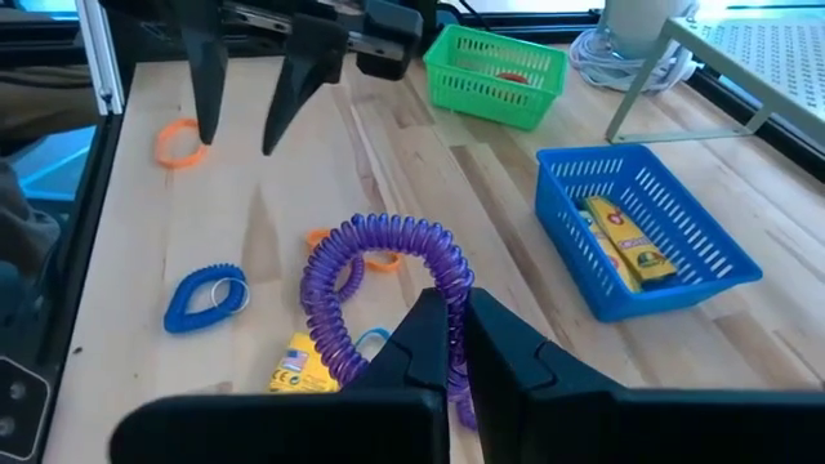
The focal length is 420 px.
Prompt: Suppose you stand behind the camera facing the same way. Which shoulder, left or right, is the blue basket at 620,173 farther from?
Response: left

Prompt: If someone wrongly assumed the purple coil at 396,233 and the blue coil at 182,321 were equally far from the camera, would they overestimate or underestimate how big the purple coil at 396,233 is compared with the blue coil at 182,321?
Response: overestimate

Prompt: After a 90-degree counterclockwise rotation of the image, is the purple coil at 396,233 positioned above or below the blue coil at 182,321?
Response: above

